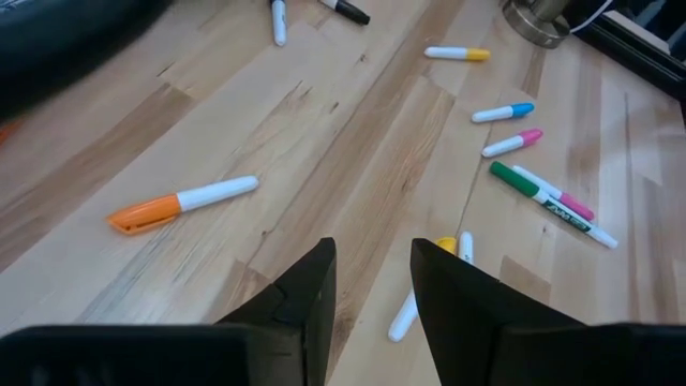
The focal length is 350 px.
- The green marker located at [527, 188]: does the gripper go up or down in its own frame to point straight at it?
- Down.
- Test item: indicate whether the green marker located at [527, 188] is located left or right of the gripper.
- Right.
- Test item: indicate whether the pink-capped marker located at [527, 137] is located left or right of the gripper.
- Right.
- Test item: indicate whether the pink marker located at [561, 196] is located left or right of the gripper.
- Right.
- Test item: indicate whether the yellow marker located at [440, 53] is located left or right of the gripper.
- Right.
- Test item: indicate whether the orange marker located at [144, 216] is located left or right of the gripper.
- Left.
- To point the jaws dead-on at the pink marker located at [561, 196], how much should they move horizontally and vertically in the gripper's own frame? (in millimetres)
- 189 millimetres to the right; 54 millimetres down.
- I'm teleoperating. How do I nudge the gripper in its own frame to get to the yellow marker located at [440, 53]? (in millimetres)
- 93 millimetres to the right; 74 millimetres up; 316 millimetres forward.
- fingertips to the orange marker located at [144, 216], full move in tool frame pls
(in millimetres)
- 128 millimetres to the left; 25 millimetres down; 89 millimetres forward.
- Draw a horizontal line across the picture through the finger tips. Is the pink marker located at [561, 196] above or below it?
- Above.
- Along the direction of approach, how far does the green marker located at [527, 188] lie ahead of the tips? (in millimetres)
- 202 millimetres.
